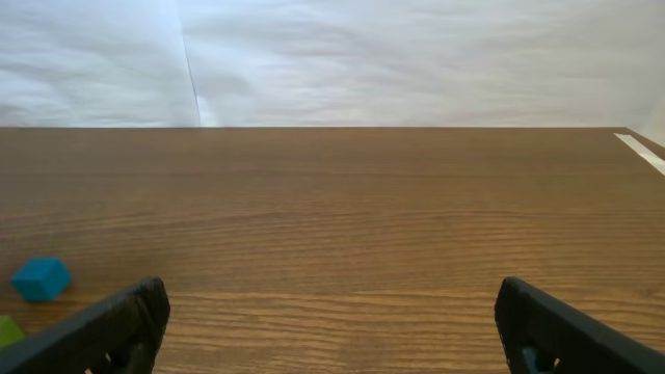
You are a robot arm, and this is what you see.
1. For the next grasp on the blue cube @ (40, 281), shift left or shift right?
left
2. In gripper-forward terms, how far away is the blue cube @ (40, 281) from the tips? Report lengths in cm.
14.3
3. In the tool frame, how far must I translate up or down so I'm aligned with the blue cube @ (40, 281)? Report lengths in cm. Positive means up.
-13.4
